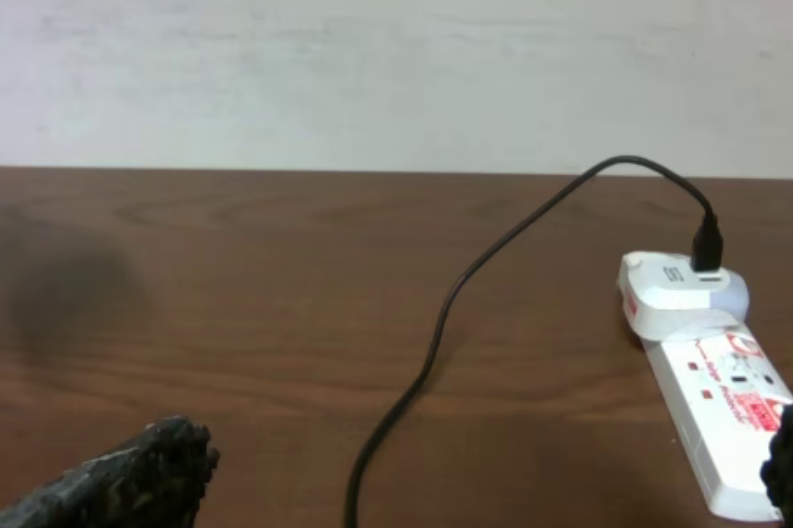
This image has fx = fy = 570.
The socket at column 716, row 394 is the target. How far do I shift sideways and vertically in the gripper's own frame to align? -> 4.9 inches right, 4.4 inches down
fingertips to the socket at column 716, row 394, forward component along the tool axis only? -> About 6.5 inches
